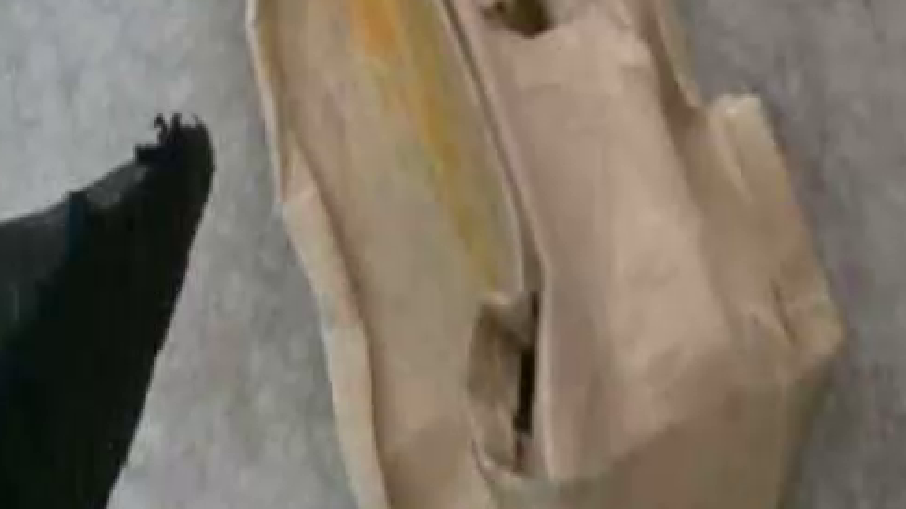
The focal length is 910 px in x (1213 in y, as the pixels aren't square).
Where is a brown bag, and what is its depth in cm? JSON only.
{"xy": [580, 326], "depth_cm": 13.6}
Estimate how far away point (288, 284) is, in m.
0.20
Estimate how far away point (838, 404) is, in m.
0.17
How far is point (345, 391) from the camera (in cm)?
15.7
